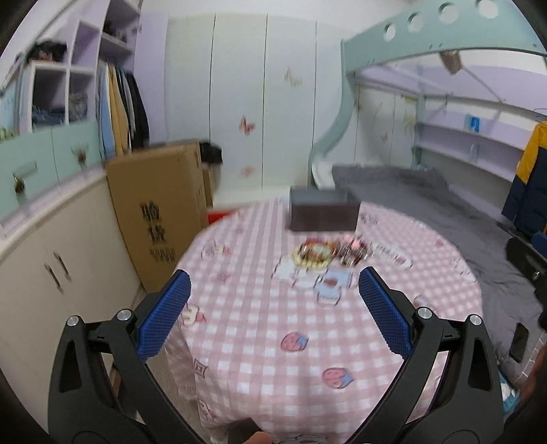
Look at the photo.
How wide should I open the fingers to get around the grey box located at (x=314, y=210)? (Unit: millimeters) Just the number.
=> 142
How far is the grey box located at (x=314, y=210) from where the picture was taken? (Unit: millimeters) Just the number.
=> 406
Which is further off, the cardboard box located at (x=156, y=187) or the grey blanket located at (x=420, y=195)?
=> grey blanket
